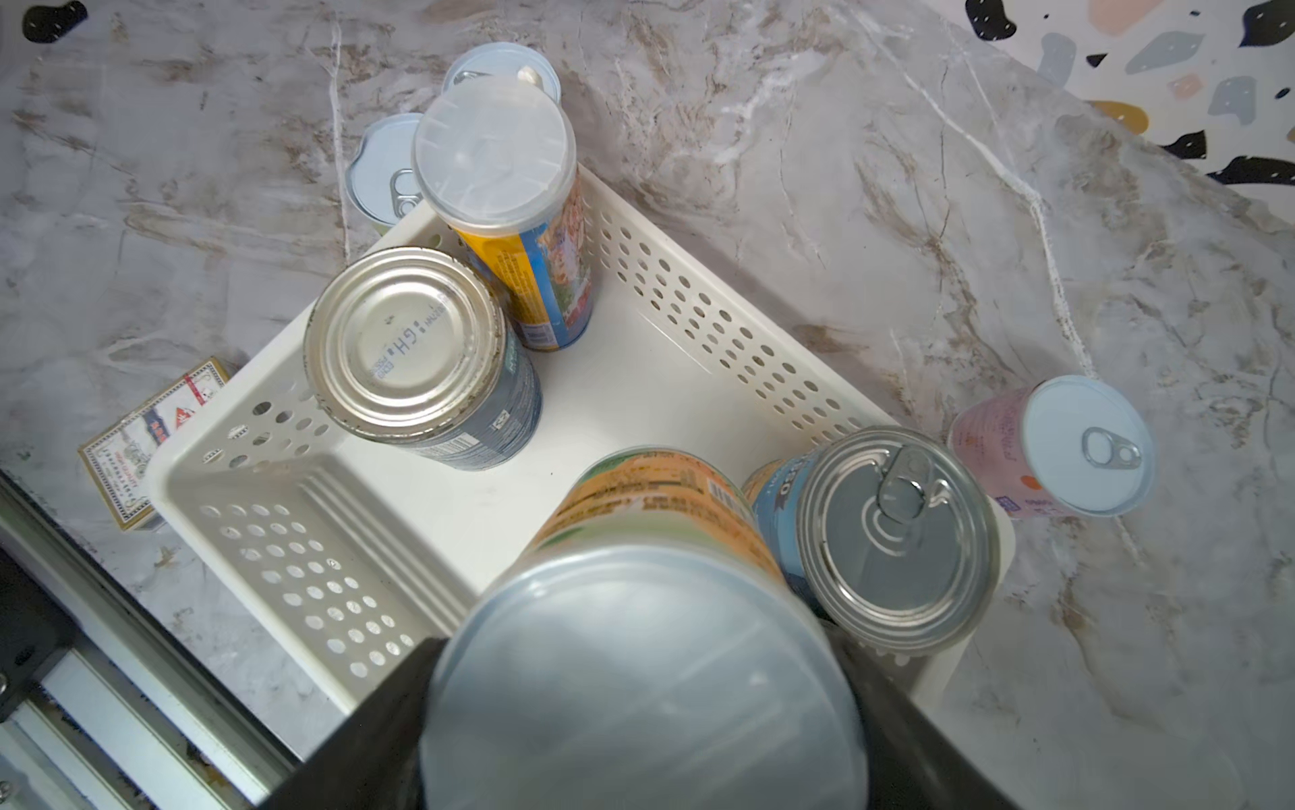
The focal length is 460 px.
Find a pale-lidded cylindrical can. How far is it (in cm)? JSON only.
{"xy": [420, 372], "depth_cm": 19.5}
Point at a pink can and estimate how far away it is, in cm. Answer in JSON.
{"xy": [1054, 445], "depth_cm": 25.5}
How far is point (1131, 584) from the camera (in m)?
0.298
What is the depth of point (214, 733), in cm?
25.6
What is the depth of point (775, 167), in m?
0.359
